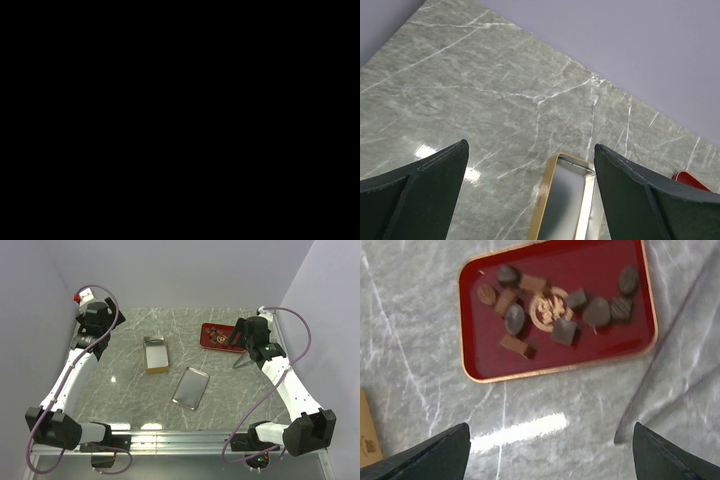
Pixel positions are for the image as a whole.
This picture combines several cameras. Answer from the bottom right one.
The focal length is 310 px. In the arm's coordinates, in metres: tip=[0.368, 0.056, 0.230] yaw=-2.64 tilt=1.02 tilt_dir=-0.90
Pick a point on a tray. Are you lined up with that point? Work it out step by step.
Tray: pixel (618, 340)
Where the gripper would land if lowered straight down: (606, 432)
Gap right in the image ~ 0.017 m
Gap up in the image ~ 0.107 m
Image right, in the arm's axes = (cos(yaw), sin(yaw)) = (cos(-2.64), sin(-2.64)) = (-0.877, -0.481)
Image up, in the arm's axes = (-sin(yaw), cos(yaw)) = (0.481, -0.877)
Move = gap right * image right + gap up * image up = 0.017 * (-0.877, -0.481) + 0.107 * (0.481, -0.877) = (0.037, -0.102) m
Target = tip + move = (0.368, 0.056) + (0.037, -0.102) = (0.405, -0.046) m
Length of the move = sqrt(0.037**2 + (-0.102)**2) = 0.109 m
Lined up (within 0.02 m)? 0.109 >= 0.02, so no
